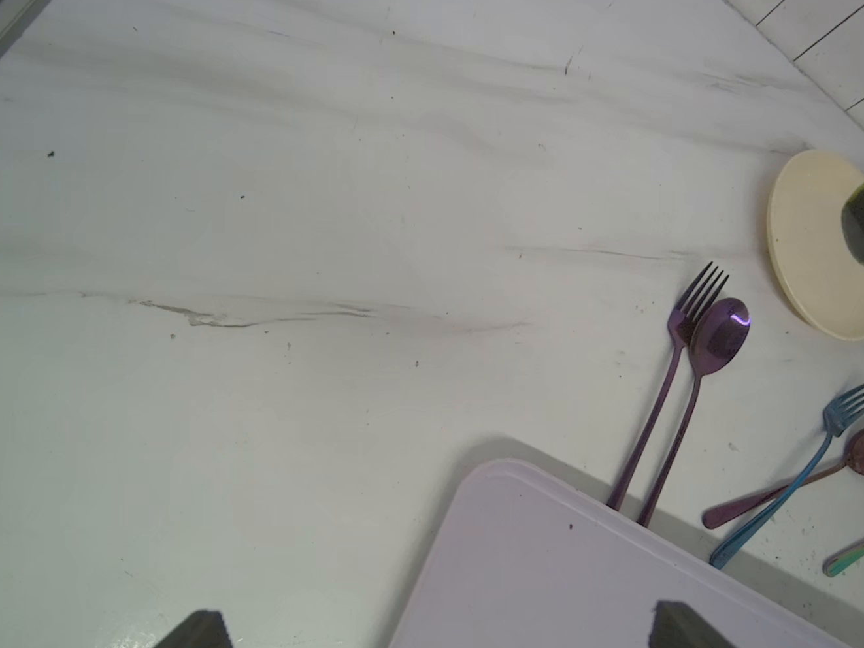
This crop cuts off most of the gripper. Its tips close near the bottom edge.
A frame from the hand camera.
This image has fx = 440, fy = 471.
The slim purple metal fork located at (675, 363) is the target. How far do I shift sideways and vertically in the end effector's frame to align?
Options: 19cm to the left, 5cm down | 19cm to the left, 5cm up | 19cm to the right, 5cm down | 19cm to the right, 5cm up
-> 19cm to the right, 5cm down
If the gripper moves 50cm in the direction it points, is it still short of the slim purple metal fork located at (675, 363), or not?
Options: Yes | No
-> No
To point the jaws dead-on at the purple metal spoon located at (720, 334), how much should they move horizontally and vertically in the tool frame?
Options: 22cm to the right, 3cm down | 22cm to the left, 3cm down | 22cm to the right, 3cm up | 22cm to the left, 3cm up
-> 22cm to the right, 3cm down
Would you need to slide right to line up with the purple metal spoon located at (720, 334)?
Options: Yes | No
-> Yes
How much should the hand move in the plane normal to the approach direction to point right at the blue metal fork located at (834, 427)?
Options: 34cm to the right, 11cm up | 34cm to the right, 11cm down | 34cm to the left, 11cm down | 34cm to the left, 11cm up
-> 34cm to the right, 11cm down
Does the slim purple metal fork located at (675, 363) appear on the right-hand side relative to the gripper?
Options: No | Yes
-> Yes
